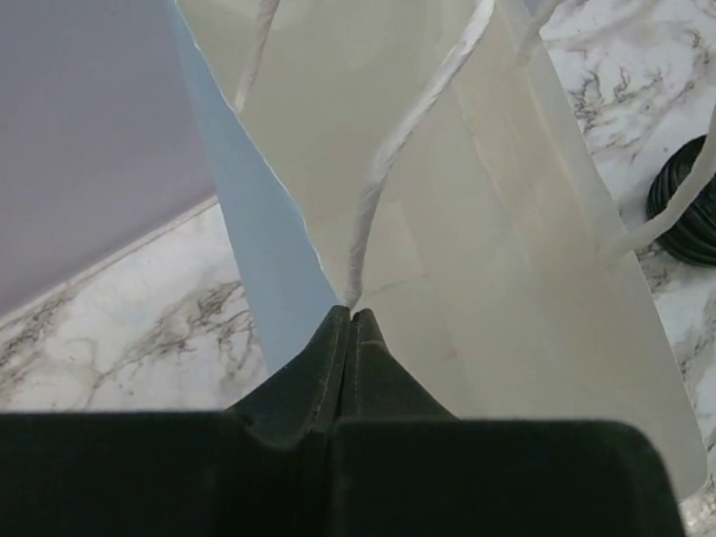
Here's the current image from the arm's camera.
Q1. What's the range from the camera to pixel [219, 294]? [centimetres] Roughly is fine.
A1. ~44 centimetres

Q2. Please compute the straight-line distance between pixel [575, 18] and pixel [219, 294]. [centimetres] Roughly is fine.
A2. ~40 centimetres

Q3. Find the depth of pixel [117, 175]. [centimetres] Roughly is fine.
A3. ~38 centimetres

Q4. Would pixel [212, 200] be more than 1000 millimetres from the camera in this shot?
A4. no

